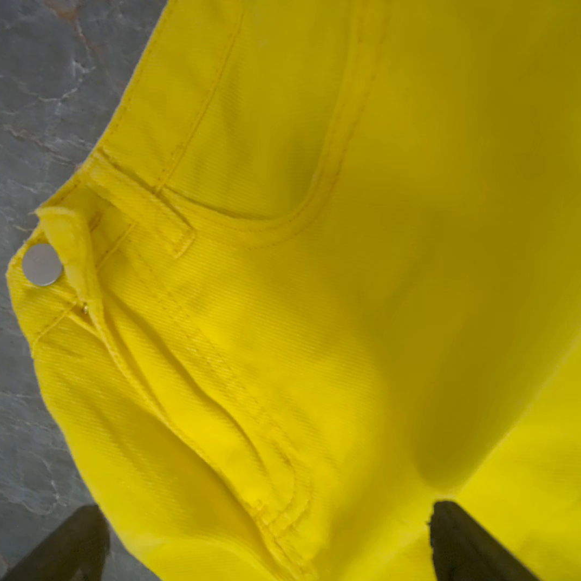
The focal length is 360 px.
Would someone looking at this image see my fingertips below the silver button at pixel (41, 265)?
yes
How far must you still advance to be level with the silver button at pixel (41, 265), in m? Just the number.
0.081
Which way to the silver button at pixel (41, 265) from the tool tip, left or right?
left
